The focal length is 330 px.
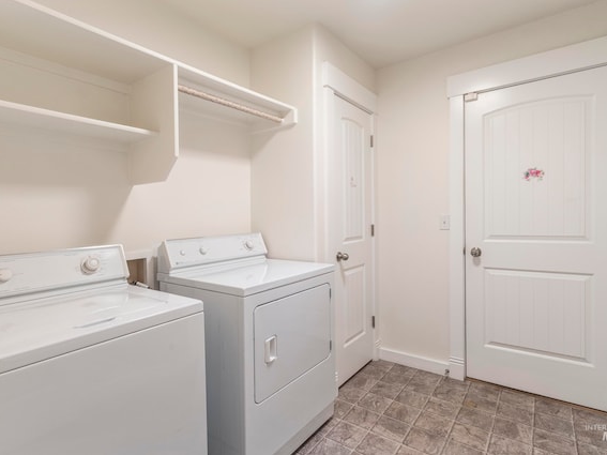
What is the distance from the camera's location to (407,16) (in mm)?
1978

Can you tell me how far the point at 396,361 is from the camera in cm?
263

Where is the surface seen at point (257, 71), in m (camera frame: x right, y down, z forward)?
(-0.32, -1.09, 2.31)

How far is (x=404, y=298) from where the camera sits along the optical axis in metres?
2.59

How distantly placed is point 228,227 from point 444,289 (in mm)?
1609

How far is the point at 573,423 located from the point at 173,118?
2612 mm

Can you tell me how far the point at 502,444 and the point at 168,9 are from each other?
291 cm

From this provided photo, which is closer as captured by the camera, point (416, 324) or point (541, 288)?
point (541, 288)

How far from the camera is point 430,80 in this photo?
2.42m

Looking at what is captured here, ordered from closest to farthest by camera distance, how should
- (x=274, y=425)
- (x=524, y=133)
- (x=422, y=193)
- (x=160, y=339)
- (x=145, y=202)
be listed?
(x=160, y=339) < (x=274, y=425) < (x=145, y=202) < (x=524, y=133) < (x=422, y=193)

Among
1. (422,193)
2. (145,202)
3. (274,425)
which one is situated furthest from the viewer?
(422,193)

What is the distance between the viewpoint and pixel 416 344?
8.33 feet

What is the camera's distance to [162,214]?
6.00 feet

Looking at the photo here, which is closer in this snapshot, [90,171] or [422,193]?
[90,171]

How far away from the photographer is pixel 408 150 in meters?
2.54

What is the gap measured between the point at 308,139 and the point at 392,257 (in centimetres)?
120

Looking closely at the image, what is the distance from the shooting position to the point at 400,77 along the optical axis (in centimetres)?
255

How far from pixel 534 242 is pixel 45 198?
2671mm

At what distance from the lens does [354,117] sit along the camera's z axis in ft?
7.88

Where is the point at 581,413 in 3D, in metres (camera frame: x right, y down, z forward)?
(1.61, 1.08, 1.89)

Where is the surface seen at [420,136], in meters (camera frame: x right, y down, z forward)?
(0.88, -0.69, 2.48)

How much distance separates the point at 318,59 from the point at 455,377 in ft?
7.70
